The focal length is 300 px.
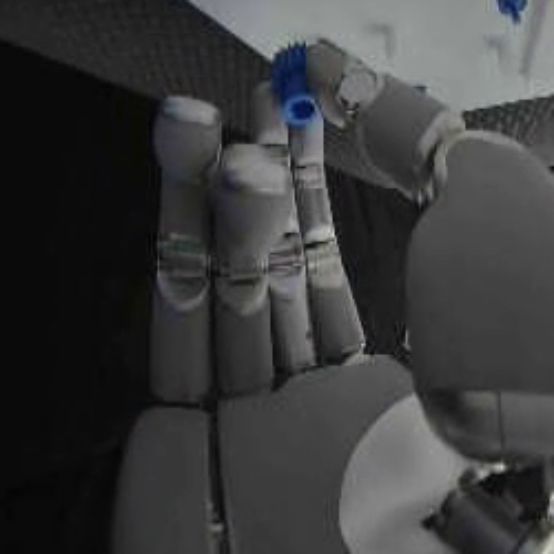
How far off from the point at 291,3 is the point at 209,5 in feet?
0.135

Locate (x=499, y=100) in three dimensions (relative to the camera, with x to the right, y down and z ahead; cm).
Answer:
(19.6, -12.2, 19.3)

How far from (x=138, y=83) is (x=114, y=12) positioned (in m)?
0.076

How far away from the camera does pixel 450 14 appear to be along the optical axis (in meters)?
0.106

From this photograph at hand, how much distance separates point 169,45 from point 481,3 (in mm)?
176

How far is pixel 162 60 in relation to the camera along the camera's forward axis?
16.8cm

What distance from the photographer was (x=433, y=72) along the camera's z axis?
0.164m

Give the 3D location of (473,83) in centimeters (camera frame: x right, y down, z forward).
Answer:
(14.7, -11.6, 17.1)

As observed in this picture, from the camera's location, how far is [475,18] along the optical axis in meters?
0.104

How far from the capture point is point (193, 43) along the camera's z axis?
0.152m

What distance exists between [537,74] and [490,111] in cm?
9.4

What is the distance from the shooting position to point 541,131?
26.1cm

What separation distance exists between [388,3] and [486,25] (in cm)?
6.1

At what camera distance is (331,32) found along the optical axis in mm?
135

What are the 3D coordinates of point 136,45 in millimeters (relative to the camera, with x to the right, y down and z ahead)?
(-92, -101, 151)

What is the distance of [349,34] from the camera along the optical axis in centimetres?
13.5

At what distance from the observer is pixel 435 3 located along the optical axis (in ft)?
0.332
